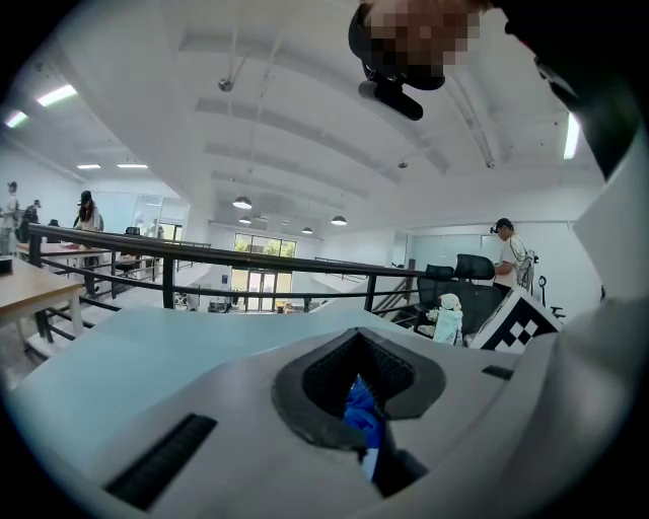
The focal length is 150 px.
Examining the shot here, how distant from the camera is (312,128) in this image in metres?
2.799

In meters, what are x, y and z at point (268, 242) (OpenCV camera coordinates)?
(-2.363, -0.493, 6.449)

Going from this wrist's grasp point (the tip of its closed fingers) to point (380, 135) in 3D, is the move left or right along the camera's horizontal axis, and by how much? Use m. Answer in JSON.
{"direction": "right", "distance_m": 1.264}

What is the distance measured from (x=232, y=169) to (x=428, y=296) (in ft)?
19.169

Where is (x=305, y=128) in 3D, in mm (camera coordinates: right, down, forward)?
(-369, -2826, 2838)

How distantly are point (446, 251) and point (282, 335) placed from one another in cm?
586.2

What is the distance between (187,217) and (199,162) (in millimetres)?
1674

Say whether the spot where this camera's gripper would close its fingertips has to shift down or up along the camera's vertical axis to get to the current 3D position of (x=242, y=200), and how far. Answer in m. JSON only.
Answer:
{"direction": "up", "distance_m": 1.465}

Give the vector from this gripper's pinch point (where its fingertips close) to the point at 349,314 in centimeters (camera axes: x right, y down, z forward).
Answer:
(14.5, 29.1, 71.0)

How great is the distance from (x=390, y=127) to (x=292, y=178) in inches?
134.23

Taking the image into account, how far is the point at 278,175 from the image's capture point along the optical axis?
4.585 metres

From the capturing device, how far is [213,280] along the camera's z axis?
20.008 ft

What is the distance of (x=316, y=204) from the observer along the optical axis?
6309 millimetres

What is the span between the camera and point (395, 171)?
3886 mm

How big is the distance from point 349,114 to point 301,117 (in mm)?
971

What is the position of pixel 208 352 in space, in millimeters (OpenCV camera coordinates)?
(-311, 270, 316)

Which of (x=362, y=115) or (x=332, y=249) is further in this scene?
(x=332, y=249)

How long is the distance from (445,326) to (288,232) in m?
6.780

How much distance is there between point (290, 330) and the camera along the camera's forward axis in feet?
1.810

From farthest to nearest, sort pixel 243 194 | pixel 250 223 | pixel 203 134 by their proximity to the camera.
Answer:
pixel 250 223 > pixel 243 194 > pixel 203 134

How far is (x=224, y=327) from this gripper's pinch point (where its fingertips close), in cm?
55.4

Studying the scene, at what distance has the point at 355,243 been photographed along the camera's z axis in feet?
19.283

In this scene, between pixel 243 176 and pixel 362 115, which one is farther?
pixel 243 176

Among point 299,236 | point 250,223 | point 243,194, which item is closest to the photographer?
point 243,194

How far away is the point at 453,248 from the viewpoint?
418.5 cm

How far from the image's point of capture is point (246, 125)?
2.601 m
